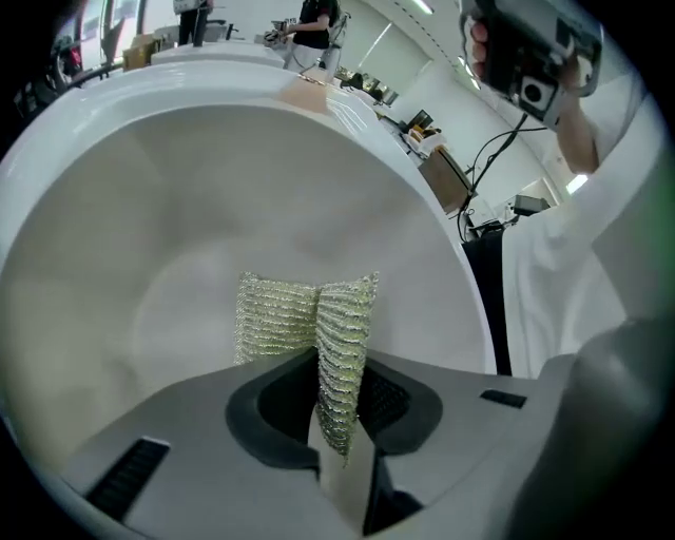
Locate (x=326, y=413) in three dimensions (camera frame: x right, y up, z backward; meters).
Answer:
(-0.004, -0.087, -0.077)

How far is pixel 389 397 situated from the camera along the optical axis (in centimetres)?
6.0

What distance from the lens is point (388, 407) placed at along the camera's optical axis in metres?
0.060

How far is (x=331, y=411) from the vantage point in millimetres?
75

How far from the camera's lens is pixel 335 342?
81mm

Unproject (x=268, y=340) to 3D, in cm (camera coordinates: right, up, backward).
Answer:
(-4.7, -5.0, -10.5)

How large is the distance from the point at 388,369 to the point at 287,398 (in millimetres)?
53

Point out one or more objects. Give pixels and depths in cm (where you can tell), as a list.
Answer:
- scrubber [280, 315]: 10.6 cm
- pan [159, 200]

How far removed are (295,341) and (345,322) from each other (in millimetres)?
46

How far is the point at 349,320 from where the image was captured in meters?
0.080

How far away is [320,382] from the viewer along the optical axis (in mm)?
84

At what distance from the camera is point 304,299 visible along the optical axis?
0.107 metres

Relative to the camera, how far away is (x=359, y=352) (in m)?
0.075

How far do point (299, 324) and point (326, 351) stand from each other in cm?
3.1
